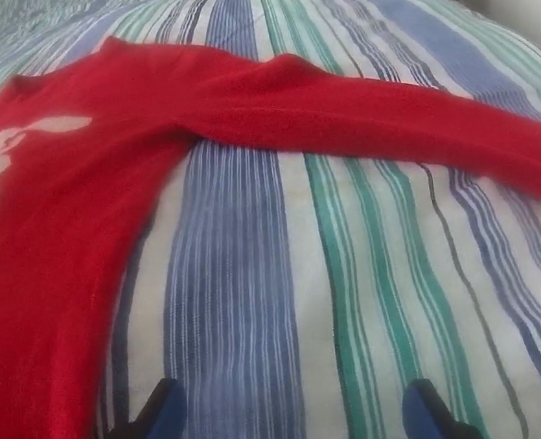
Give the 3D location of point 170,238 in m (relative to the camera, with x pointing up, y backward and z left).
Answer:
(-0.009, -0.191, 0.049)

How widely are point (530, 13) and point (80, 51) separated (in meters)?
1.528

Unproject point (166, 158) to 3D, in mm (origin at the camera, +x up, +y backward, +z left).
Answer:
(38, -239, 64)

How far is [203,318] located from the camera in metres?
0.157

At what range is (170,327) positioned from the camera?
15.5cm

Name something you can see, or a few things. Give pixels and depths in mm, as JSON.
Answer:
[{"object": "striped bedspread", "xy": [352, 291], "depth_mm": 162}]

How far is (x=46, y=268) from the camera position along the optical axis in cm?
17.8

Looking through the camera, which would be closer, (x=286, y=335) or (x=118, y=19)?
(x=286, y=335)

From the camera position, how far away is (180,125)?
0.254 metres

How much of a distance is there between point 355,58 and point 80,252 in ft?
0.912

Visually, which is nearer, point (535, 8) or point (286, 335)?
point (286, 335)

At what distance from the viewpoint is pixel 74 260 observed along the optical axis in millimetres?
179

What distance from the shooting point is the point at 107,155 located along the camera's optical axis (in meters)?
0.239

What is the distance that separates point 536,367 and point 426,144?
139mm

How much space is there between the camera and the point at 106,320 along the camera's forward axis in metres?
0.155

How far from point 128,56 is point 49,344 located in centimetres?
32.0

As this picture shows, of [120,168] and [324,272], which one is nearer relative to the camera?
[324,272]

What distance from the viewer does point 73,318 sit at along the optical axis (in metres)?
0.154
